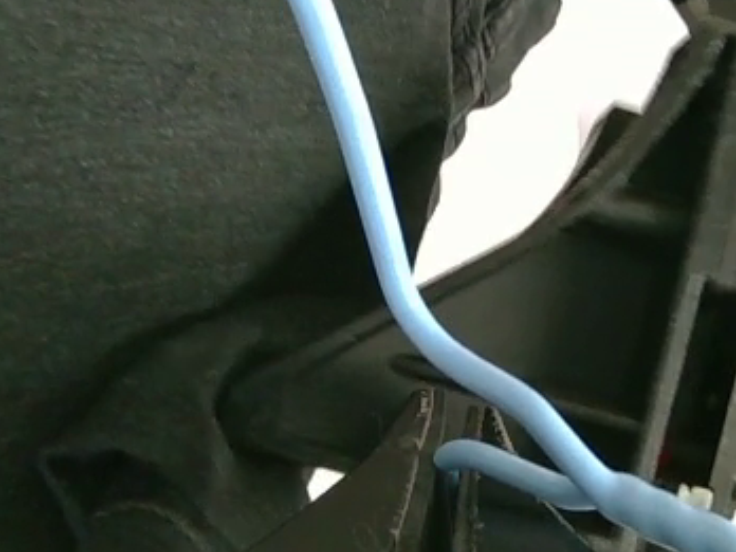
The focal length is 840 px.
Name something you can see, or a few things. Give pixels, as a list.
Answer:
- hanger (364, 212)

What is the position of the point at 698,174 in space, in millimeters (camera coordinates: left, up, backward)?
(-61, 19, -149)

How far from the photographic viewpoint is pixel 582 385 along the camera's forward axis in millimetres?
157

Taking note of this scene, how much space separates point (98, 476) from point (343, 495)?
0.283ft

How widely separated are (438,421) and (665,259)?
0.193ft

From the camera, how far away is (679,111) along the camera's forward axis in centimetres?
15.0

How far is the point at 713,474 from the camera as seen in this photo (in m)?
0.146

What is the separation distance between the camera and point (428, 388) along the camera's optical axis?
0.160 meters

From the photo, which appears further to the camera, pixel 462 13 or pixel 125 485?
pixel 462 13

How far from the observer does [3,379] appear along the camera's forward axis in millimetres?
154

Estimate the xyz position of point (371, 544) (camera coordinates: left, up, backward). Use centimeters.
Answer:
(0.0, -2.7, -8.3)

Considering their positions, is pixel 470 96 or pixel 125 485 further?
pixel 470 96

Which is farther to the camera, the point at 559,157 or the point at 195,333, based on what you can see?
the point at 559,157

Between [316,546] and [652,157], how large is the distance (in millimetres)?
104

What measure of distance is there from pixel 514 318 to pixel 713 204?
42 millimetres

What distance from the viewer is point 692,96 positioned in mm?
149

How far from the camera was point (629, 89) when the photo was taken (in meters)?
0.648

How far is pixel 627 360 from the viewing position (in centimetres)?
15.6
